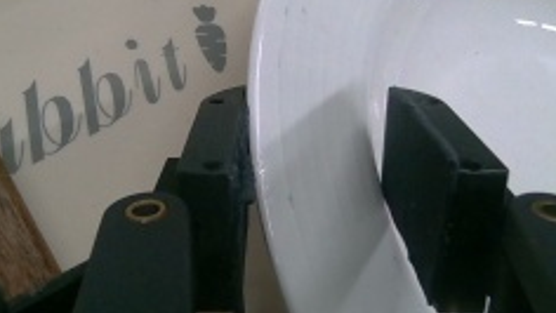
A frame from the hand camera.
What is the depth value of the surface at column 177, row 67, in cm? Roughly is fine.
13 centimeters
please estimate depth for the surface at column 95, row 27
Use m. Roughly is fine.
0.12 meters
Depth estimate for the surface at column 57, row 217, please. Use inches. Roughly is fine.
4 inches
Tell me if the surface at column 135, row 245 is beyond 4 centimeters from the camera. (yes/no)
Yes
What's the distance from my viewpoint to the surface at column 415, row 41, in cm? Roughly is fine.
14 centimeters
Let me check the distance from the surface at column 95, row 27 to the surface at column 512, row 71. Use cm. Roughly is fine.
13 centimeters
